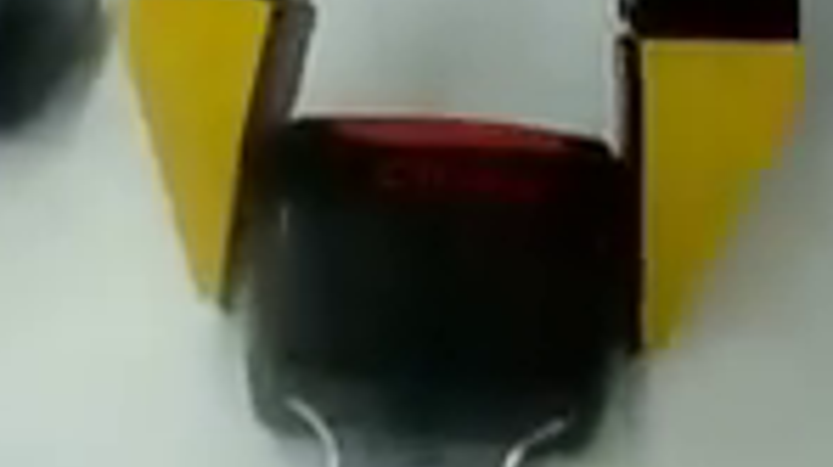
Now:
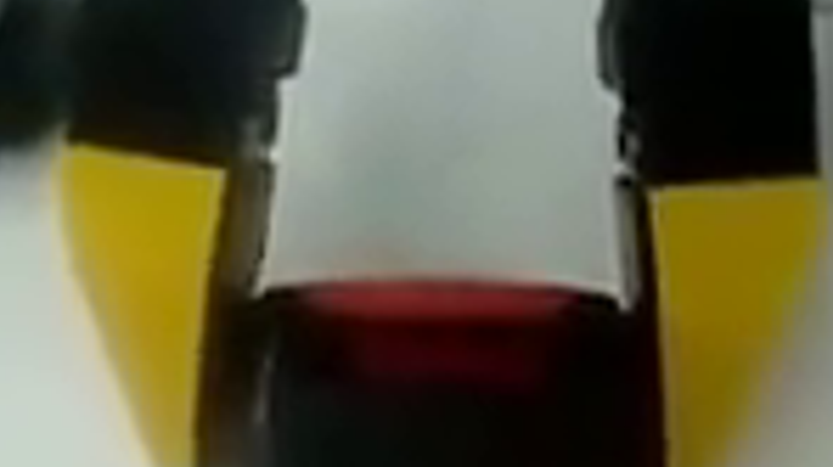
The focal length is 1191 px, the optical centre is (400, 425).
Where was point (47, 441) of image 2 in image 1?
[43, 429]
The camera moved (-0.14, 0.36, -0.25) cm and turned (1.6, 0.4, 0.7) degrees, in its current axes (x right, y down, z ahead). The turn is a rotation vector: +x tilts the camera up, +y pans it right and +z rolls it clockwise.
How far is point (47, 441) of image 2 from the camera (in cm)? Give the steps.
Same point in image 1: (43, 429)
Lens distortion: too large to triangulate
Depth by eye ~ 17.3 cm
